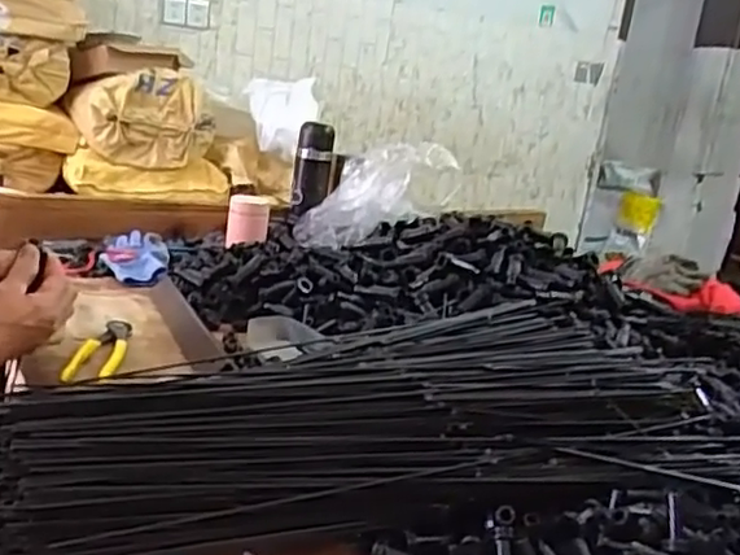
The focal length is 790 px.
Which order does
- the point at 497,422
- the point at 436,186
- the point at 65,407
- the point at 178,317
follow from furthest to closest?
the point at 436,186 → the point at 178,317 → the point at 497,422 → the point at 65,407

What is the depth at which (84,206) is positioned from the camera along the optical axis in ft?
3.911

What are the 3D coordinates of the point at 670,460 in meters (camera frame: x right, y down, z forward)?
(0.236, 0.144, 0.629)

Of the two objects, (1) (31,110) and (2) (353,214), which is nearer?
(2) (353,214)

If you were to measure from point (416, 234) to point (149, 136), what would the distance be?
1306 mm

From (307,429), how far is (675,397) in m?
0.323

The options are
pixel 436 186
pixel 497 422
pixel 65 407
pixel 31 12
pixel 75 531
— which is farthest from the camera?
pixel 31 12

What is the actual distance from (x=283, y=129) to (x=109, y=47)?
563mm

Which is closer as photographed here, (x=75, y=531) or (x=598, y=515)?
(x=75, y=531)

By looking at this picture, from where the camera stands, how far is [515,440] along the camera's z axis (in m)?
0.607

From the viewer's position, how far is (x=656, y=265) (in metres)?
1.366

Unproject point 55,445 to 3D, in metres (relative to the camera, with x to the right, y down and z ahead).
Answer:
(-0.212, 0.113, 0.524)

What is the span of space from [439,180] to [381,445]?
0.688 metres

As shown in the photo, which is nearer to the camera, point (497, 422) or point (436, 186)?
point (497, 422)

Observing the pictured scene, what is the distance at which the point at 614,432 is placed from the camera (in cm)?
63.8

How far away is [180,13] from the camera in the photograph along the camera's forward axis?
2.625 meters

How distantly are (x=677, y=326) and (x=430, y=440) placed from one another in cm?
55.0

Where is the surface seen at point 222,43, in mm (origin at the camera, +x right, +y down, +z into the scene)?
(-512, -810, 2712)

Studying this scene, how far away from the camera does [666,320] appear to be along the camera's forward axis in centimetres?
102.8

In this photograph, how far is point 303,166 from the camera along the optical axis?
133.3 cm

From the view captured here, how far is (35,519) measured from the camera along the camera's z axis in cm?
48.7

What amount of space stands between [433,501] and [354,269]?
48.9 centimetres

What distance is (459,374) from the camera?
2.165 feet
